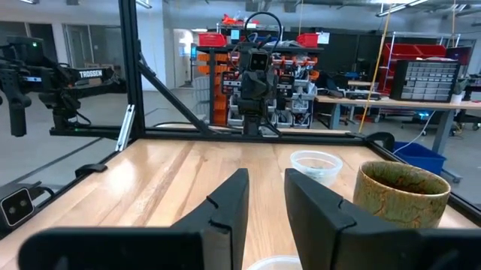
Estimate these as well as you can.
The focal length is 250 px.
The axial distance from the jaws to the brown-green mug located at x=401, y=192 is 0.14 meters.
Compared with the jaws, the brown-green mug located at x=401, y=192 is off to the right.
